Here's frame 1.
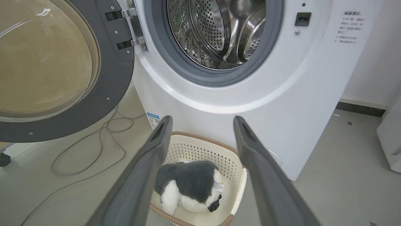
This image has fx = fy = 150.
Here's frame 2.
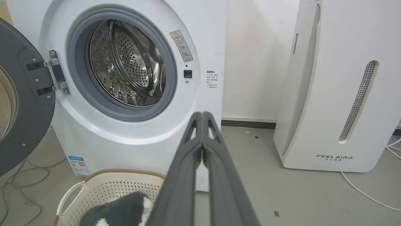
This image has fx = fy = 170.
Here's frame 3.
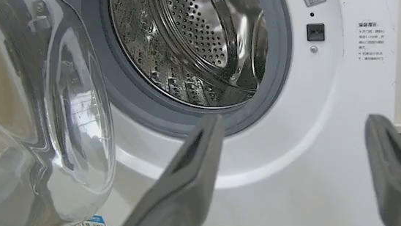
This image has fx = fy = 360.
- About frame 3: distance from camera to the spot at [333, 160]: 479 millimetres
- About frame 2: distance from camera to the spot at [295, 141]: 698 millimetres
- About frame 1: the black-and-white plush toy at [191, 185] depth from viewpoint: 413 millimetres
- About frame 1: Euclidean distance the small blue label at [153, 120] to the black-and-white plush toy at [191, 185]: 357 millimetres
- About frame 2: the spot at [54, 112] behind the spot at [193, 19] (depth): 188 millimetres
